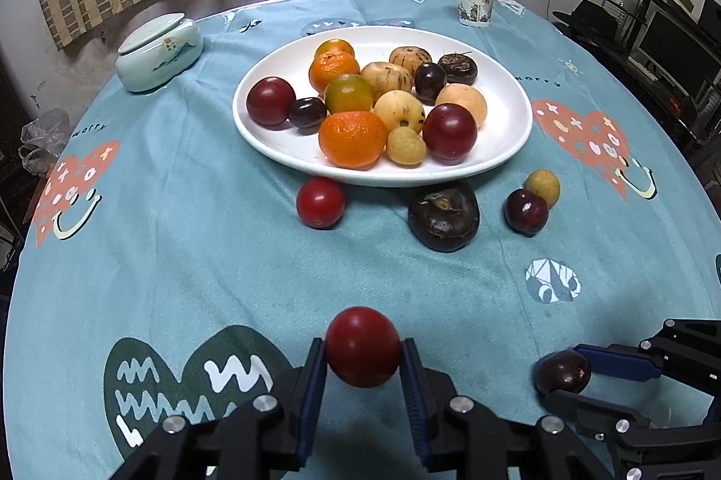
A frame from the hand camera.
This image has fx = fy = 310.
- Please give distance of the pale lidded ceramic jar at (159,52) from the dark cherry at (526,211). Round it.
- Around 0.44 meters.
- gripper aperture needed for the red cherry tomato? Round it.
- Around 0.03 meters.
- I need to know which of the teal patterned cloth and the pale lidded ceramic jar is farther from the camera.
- The pale lidded ceramic jar.
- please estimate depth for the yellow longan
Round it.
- Around 0.19 meters.
